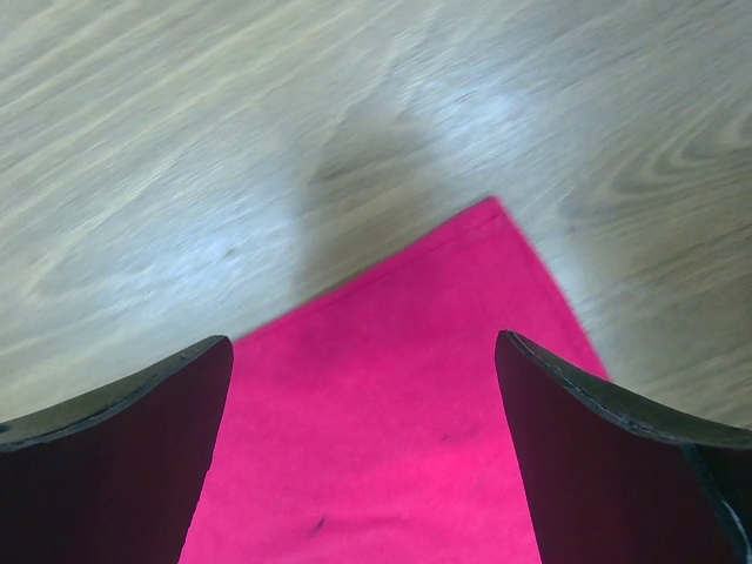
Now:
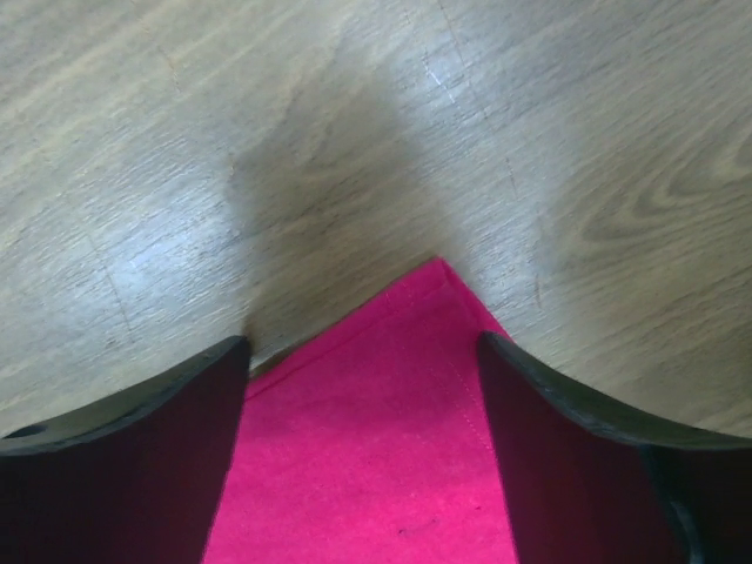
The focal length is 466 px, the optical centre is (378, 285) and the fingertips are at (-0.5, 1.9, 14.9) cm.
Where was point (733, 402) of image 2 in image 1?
[738, 345]
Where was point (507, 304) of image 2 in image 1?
[545, 240]
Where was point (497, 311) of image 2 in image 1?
[537, 246]
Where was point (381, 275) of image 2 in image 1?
[440, 212]
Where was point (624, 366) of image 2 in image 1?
[643, 303]
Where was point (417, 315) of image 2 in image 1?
[472, 243]
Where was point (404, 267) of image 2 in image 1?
[462, 205]
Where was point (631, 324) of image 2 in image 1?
[650, 266]
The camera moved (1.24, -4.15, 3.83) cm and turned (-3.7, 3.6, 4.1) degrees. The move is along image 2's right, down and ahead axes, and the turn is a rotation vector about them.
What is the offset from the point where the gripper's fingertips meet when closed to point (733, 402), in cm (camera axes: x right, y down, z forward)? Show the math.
Match in image 1: (738, 345)
Lens distortion: small
Corrected for the turn = (738, 345) rotated by (3.7, -3.6, -4.1) degrees = (694, 289)
Disparity in y = 289 - 402 = -113 px
Pixels from centre = 289 - 285 = 4 px
Depth = (focal length · move down - pixels from centre · move ahead) / disparity = (466 · (-4.15) - 4 · 3.83) / (-113) = (-1933.9 - 15.32) / (-113) = -1949.22 / (-113) = 17.2 cm
Right of the camera ≈ 13.3 cm
Down from the camera ≈ 4.4 cm
From the fingertips = (right, down, depth) - fingertips = (13.3, 4.4, 17.2) - (-0.5, 1.9, 14.9) = (13.8, 2.5, 2.3) cm
Is that point where the fingertips would close? no
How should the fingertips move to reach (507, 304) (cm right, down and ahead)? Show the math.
Match in image 1: (545, 240)
Lens distortion: small
Corrected for the turn = (545, 240) rotated by (3.7, -3.6, -4.1) degrees = (509, 200)
Disparity in y = 200 - 304 = -104 px
Pixels from centre = 200 - 285 = -85 px
Depth = (focal length · move down - pixels from centre · move ahead) / disparity = (466 · (-4.15) - (-85) · 3.83) / (-104) = (-1933.9 - (-325.55)) / (-104) = -1608.35 / (-104) = 15.5 cm
Right of the camera = (x - centre x) · depth / focal length = (507 - 378) · 15.5 / 466 = 4.3 cm
Down from the camera = (y - centre y) · depth / focal length = (304 - 285) · 15.5 / 466 = 0.6 cm
From the fingertips = (right, down, depth) - fingertips = (4.3, 0.6, 15.5) - (-0.5, 1.9, 14.9) = (4.8, -1.3, 0.6) cm
Is that point where the fingertips would close? maybe
